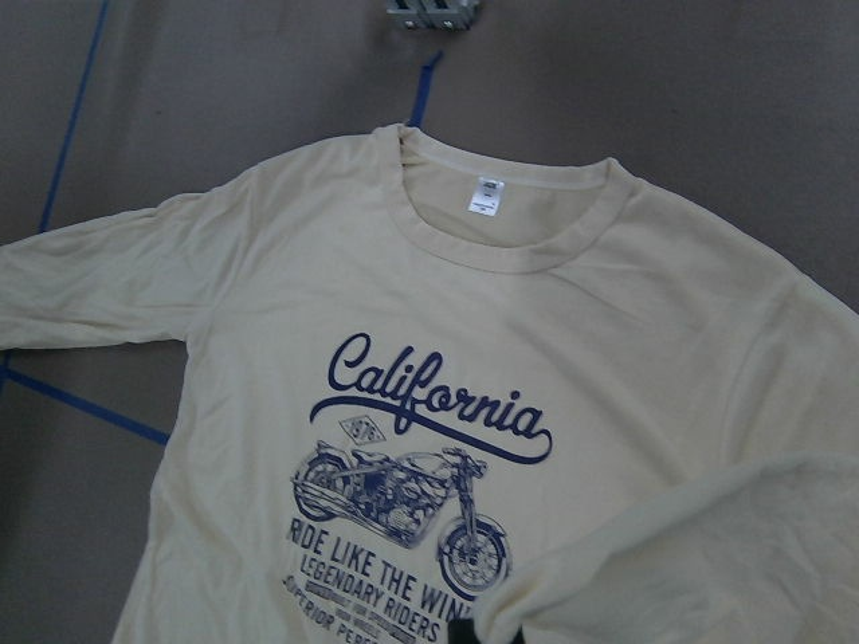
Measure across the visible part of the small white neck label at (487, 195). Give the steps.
Real size ≈ 2.6 cm
Edge pixels: (481, 213), (493, 179)
Size in pixels = √((493 − 481)² + (213 − 179)²) = 36 px
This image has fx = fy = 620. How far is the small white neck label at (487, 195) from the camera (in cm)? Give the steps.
Distance = focal length × real size ÷ size in pixels = 620 × 2.6 ÷ 36 = 44.8 cm
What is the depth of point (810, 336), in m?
0.35
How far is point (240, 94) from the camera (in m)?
0.56
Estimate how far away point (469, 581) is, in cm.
40.7
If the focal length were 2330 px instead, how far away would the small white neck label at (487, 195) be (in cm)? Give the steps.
Distance = focal length × real size ÷ size in pixels = 2330 × 2.6 ÷ 36 = 168.3 cm
